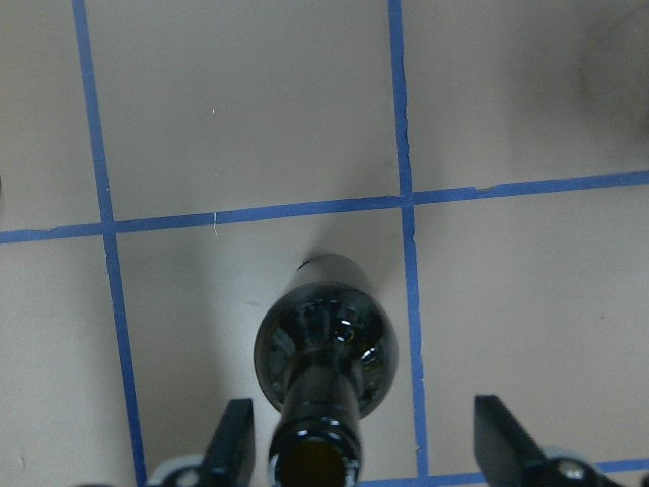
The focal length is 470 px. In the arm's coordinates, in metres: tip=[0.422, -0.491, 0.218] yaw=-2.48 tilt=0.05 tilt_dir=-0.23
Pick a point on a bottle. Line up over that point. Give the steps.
Bottle: pixel (326, 344)
Where the gripper would land: (362, 416)
Offset right in the image: about -0.014 m
Offset up in the image: about 0.013 m
Image right, in the arm's axes = (cos(yaw), sin(yaw)) = (cos(-2.48), sin(-2.48)) = (-0.789, -0.614)
Image up, in the arm's axes = (-sin(yaw), cos(yaw)) = (0.614, -0.789)
Move = offset right * image right + offset up * image up = -0.014 * (-0.789, -0.614) + 0.013 * (0.614, -0.789) = (0.019, -0.002) m
Goal = tip + move = (0.422, -0.491) + (0.019, -0.002) = (0.441, -0.493) m
Length of the move = sqrt(0.019^2 + (-0.002)^2) = 0.019 m
Lined up before moving (within 0.02 m)? 0.019 < 0.02, so yes
